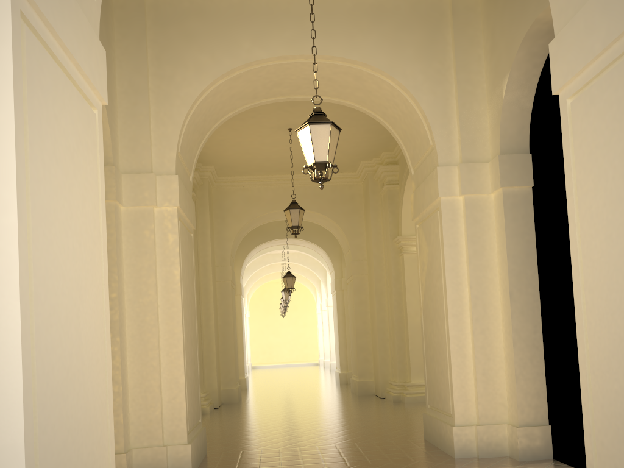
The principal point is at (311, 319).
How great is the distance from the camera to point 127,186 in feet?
22.9

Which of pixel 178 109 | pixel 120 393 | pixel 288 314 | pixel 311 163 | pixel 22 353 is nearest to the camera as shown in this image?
pixel 22 353

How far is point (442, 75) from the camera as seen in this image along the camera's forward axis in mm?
7473

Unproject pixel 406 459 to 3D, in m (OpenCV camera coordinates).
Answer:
(1.29, 1.92, 7.31)

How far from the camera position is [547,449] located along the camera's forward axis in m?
6.87

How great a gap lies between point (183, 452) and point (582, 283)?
5.12 m

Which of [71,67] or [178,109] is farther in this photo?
[178,109]

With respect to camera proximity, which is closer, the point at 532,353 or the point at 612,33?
the point at 612,33

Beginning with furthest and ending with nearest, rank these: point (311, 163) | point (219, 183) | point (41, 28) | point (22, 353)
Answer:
1. point (219, 183)
2. point (311, 163)
3. point (41, 28)
4. point (22, 353)

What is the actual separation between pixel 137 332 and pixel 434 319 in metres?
4.22

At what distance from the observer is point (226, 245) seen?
51.3 ft

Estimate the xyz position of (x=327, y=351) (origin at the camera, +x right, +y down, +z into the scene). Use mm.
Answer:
(964, 1996, 33114)

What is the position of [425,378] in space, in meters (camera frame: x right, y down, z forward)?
(1.83, 0.95, 8.63)

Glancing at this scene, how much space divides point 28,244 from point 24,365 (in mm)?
632

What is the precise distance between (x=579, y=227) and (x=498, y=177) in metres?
3.18

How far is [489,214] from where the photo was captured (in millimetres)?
7324

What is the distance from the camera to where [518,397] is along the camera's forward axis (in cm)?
693

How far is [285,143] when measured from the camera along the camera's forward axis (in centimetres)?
1319

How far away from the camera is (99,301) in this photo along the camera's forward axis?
3.76 meters

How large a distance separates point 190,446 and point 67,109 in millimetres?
4687

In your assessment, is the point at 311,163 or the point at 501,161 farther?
the point at 501,161

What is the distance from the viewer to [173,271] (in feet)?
23.3

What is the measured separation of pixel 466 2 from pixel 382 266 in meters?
8.03
